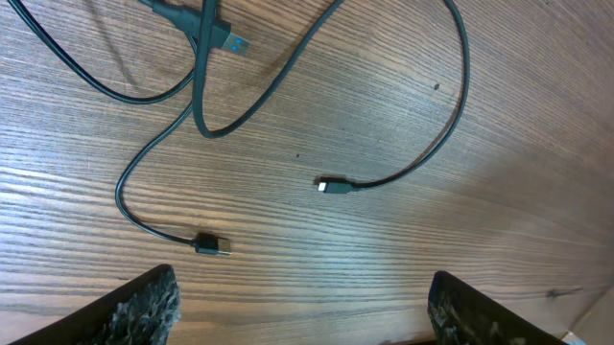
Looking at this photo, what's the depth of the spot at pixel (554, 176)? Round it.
40 cm.
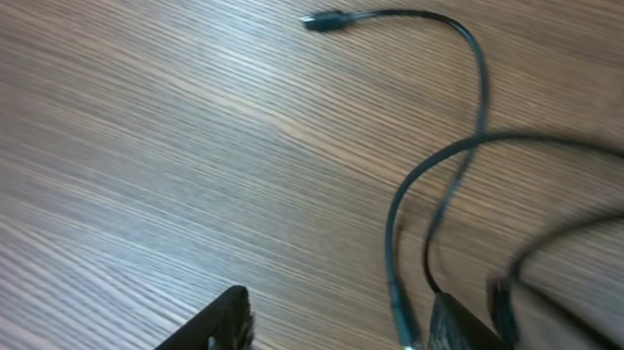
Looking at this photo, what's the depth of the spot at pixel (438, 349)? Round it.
9 cm.
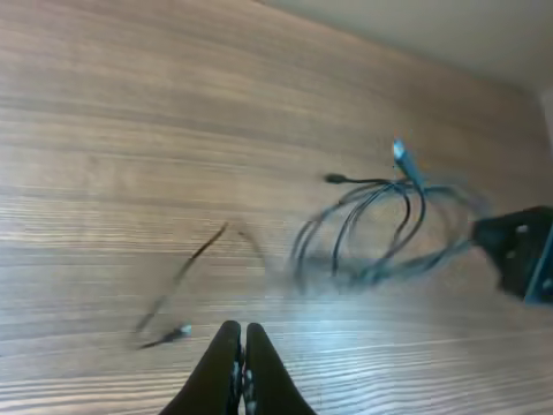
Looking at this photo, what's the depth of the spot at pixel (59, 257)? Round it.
35 cm.
